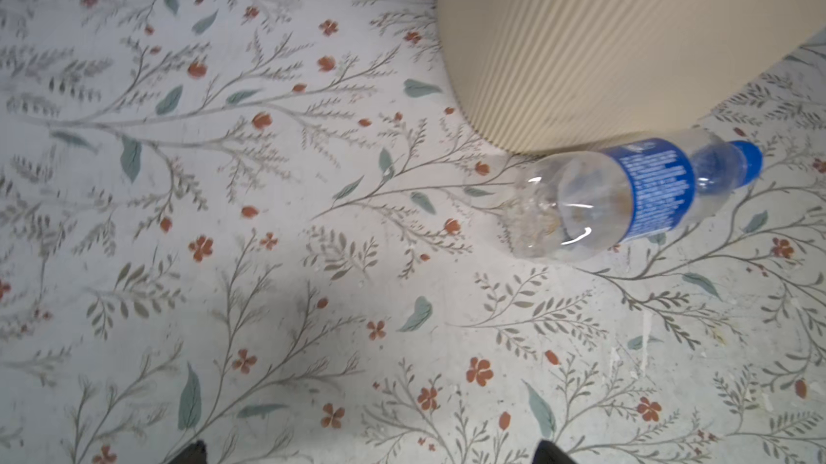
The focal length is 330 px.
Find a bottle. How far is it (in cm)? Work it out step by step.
Position in the image: (590, 200)
Edge pixels: (623, 144), (641, 236)
Size in pixels = √((641 − 623)² + (236 − 144)²) = 94 px
Actual size ≈ 5.1 cm
Distance = focal length × actual size / size in pixels = 330 × 5.1 / 94 = 17.9 cm
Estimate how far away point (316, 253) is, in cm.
22.4
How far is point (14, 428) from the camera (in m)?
0.186
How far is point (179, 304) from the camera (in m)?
0.211
